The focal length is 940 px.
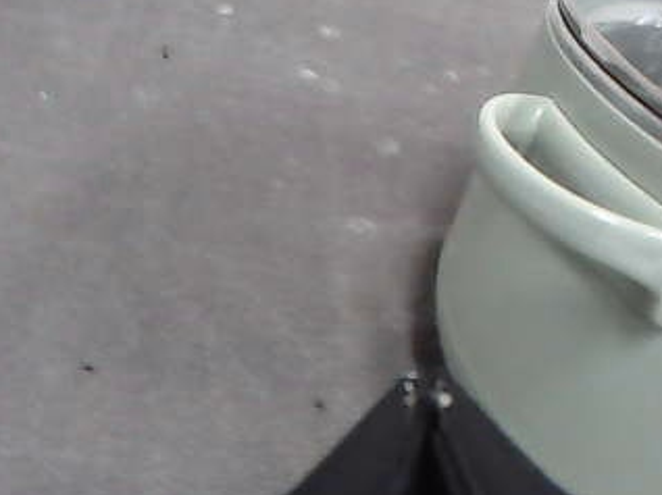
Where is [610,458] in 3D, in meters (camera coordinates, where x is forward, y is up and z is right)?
(0.242, -0.055, 0.073)

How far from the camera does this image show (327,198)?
1.389 feet

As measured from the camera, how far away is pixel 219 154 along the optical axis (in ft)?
1.419

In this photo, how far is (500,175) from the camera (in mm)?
222

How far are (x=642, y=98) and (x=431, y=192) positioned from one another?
0.225 m

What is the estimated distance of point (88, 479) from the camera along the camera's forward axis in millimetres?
273

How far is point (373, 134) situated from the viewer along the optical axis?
1.600ft

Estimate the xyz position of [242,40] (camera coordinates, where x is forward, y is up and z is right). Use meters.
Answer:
(0.544, 0.119, -0.050)

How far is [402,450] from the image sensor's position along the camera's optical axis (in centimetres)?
10.6

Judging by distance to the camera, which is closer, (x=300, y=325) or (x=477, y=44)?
(x=300, y=325)

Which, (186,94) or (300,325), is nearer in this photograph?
(300,325)

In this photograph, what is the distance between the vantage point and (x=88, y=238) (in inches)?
14.25

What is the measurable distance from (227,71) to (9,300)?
218 mm

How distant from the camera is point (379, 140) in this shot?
48.3 cm

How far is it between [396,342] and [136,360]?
0.093m

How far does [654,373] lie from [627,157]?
2.11 inches

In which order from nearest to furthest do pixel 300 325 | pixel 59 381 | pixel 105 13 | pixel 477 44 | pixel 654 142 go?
pixel 654 142, pixel 59 381, pixel 300 325, pixel 105 13, pixel 477 44

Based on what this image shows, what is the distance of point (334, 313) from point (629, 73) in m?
0.159

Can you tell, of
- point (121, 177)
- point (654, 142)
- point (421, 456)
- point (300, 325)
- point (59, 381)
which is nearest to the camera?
point (421, 456)

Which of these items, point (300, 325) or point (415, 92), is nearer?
point (300, 325)

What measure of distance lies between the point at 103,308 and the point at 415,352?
11.0 centimetres

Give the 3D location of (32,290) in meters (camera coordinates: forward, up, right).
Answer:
(0.331, -0.014, -0.100)

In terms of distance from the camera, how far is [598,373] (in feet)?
0.787
